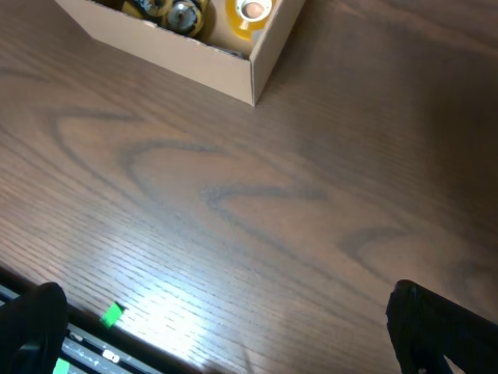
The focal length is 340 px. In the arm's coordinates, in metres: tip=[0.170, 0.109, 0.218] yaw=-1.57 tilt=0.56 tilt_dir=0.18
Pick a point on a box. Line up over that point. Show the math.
Box: at (236, 74)
Going straight down, the gripper lands at: (248, 251)
Gap right in the picture ≈ -0.007 m
Gap up in the picture ≈ 0.144 m
Picture right, in the arm's axes = (cos(yaw), sin(yaw)) = (cos(-1.57), sin(-1.57)) = (0.001, -1.000)
Picture up, in the arm's axes = (-sin(yaw), cos(yaw)) = (1.000, 0.001)
Move = gap right × picture right + gap up × picture up = -0.007 × (0.001, -1.000) + 0.144 × (1.000, 0.001) = (0.144, 0.007) m
Target = tip + move = (0.170, 0.109) + (0.144, 0.007) = (0.314, 0.116) m
Distance to move = √(0.144² + 0.007²) = 0.144 m
Lined up before moving (within 0.02 m)? 0.144 ≥ 0.02, so no
